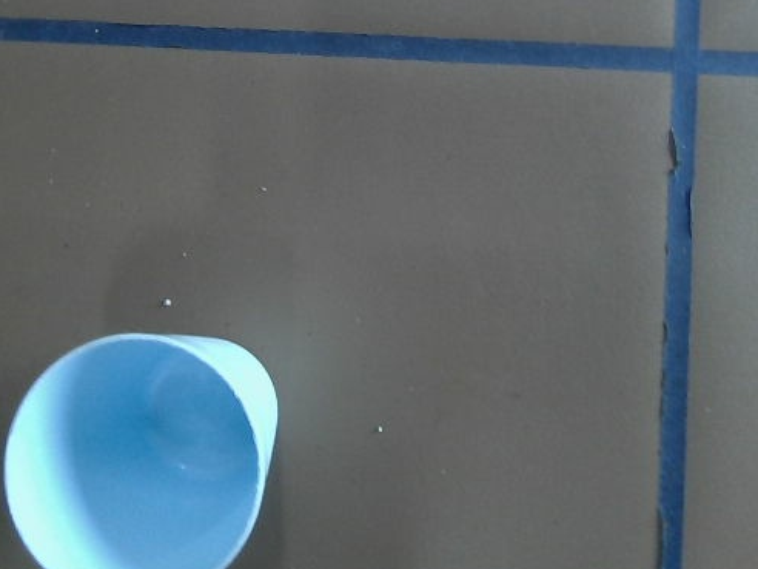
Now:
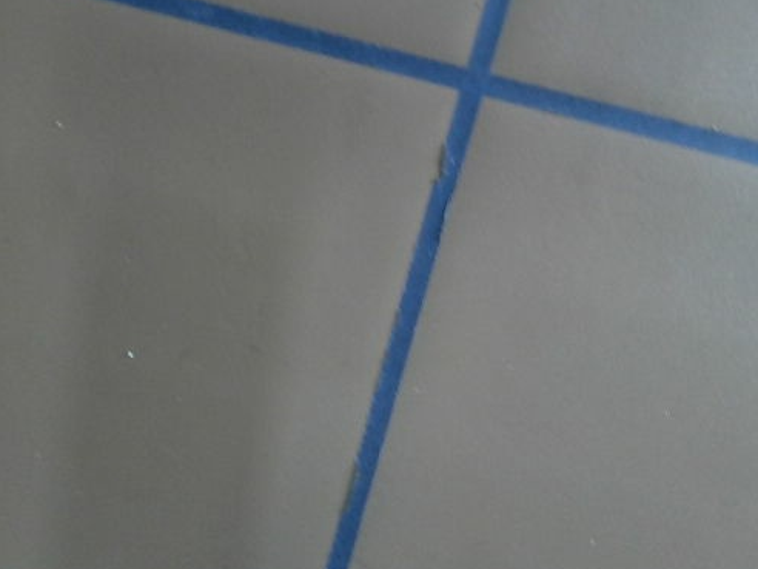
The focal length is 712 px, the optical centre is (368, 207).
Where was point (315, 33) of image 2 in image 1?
[511, 46]
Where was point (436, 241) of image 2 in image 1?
[688, 235]
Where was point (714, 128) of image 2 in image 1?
out of view
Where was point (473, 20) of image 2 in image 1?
[670, 1]
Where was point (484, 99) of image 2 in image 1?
[701, 77]
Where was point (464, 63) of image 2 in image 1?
[671, 45]
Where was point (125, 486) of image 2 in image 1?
out of view
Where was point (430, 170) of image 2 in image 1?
[663, 161]
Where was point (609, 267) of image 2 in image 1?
out of view
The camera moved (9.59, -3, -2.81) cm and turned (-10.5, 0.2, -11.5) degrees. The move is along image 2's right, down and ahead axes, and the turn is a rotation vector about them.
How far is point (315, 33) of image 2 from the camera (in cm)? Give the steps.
Match in image 1: (511, 46)
Lens distortion: small
Without the rotation = (511, 46) rotated by (10.5, -0.2, 11.5) degrees = (561, -63)
Shift in x = 561 - 315 = 246 px
Pixels from centre = 561 - 368 = 193 px
Depth = (focal length * move right - pixels from centre * move ahead) / shift = (712 * 9.59 - 193 * (-2.81)) / 246 = (6828.08 - (-542.33)) / 246 = 7370.41 / 246 = 30.0 cm
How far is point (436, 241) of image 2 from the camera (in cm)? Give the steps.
Match in image 1: (688, 235)
Lens distortion: small
Without the rotation = (688, 235) rotated by (10.5, -0.2, 11.5) degrees = (687, 168)
Shift in x = 687 - 436 = 251 px
Pixels from centre = 687 - 368 = 319 px
Depth = (focal length * move right - pixels from centre * move ahead) / shift = (712 * 9.59 - 319 * (-2.81)) / 251 = (6828.08 - (-896.39)) / 251 = 7724.47 / 251 = 30.8 cm
